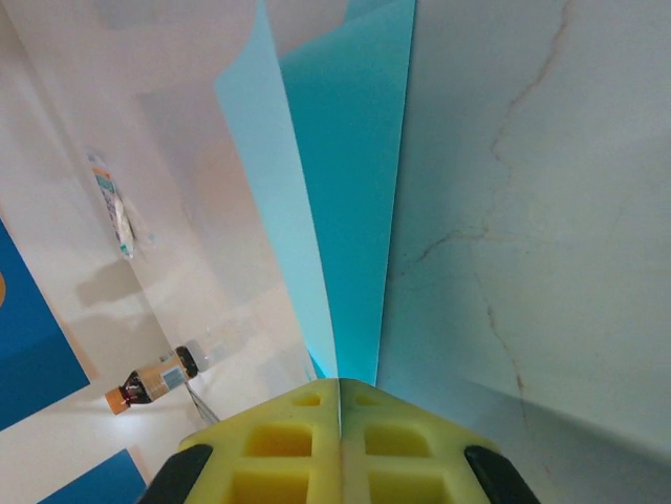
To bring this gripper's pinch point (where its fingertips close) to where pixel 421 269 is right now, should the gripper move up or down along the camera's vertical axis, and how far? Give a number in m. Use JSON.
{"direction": "up", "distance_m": 0.029}

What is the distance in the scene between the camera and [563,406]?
0.269ft

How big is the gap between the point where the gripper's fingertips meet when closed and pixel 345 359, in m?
0.032

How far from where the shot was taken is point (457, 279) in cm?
9.1

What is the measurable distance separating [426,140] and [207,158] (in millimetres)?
129

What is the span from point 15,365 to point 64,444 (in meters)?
0.143

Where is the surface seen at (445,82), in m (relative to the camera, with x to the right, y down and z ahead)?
(0.020, -0.030, 0.073)

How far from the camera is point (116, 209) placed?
0.453 metres

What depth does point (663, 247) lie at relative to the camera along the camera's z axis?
0.057 m

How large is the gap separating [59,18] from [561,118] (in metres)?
0.390

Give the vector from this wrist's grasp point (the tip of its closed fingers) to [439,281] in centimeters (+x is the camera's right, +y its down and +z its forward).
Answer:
(2.3, -2.7, 0.2)

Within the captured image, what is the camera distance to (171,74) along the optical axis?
0.177 meters

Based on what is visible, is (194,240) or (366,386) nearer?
(366,386)

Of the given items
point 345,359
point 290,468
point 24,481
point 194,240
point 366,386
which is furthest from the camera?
point 24,481

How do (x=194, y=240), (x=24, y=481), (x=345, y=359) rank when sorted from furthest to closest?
(x=24, y=481)
(x=194, y=240)
(x=345, y=359)

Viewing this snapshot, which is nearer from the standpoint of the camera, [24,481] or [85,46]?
[85,46]

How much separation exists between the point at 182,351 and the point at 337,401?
0.482 meters

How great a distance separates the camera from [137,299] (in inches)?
27.22

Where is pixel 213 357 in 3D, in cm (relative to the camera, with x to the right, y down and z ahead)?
(-11.6, 10.1, 39.6)

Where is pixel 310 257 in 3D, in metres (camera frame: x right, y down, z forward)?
(-0.008, 0.002, 0.140)

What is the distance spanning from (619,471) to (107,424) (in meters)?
0.758

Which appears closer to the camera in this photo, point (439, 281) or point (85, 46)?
point (439, 281)

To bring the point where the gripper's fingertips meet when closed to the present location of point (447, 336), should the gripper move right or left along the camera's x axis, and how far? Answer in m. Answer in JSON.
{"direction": "right", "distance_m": 0.027}

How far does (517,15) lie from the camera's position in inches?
2.33

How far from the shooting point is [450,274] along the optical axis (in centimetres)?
9.2

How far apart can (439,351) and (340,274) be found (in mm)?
33

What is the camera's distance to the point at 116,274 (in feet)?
2.217
